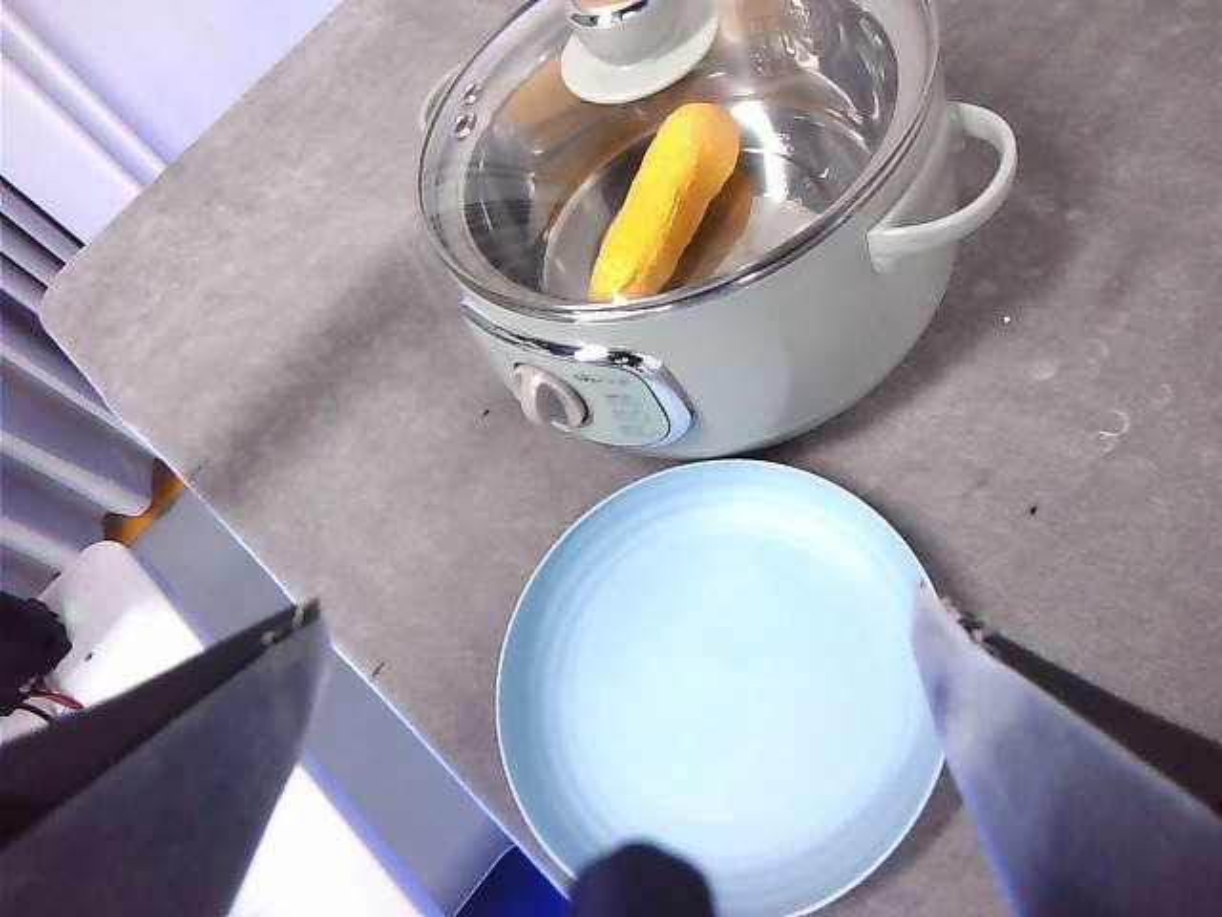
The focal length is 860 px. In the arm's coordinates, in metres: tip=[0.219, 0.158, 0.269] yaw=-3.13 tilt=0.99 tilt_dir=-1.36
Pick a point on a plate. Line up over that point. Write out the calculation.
Plate: at (715, 679)
Spot straight below the gripper: (806, 870)
Gap right in the image: about -0.032 m
Gap up in the image: about 0.080 m
Image right, in the arm's axes = (cos(yaw), sin(yaw)) = (cos(-3.13), sin(-3.13)) = (-1.000, -0.012)
Image up, in the arm's axes = (-sin(yaw), cos(yaw)) = (0.012, -1.000)
Move = gap right * image right + gap up * image up = -0.032 * (-1.000, -0.012) + 0.080 * (0.012, -1.000) = (0.033, -0.080) m
New position = tip + move = (0.219, 0.158) + (0.033, -0.080) = (0.252, 0.078) m
Distance to move = sqrt(0.033^2 + (-0.080)^2) = 0.087 m
Lined up before the move (within 0.02 m)? 0.087 >= 0.02, so no
